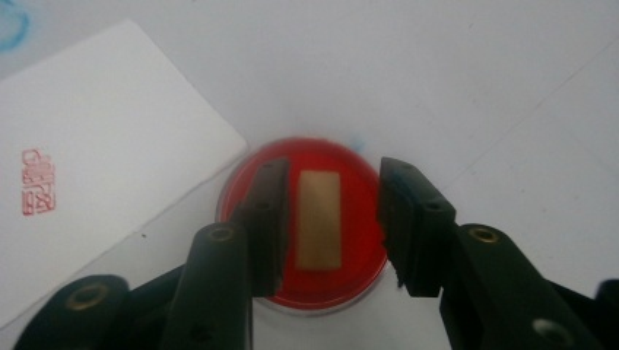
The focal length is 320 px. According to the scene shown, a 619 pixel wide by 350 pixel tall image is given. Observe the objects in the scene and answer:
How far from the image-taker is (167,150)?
155mm

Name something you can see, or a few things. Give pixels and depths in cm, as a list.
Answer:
- white paper (88,183): 14.5 cm
- tan rectangular stamp (318,219): 13.0 cm

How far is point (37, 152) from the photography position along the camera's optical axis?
0.147m

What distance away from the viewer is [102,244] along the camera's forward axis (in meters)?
0.137

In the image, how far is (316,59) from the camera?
18.6 cm

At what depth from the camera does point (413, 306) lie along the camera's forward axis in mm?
144

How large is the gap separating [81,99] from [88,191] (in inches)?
1.98

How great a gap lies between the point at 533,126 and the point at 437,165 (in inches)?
2.85

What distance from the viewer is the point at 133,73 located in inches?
6.61

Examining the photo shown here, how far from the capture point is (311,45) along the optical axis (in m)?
0.189

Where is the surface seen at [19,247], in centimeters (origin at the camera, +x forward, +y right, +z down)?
(13.3, -12.2, 3.1)

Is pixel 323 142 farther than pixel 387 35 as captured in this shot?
No

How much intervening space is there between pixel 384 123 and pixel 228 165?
0.088 metres

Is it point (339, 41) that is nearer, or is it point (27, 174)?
point (27, 174)

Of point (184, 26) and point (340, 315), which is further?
point (184, 26)

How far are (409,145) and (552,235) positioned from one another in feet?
0.289

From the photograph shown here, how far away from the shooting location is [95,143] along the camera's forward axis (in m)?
0.152

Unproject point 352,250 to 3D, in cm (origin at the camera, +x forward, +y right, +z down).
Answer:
(13.6, 1.9, 3.2)
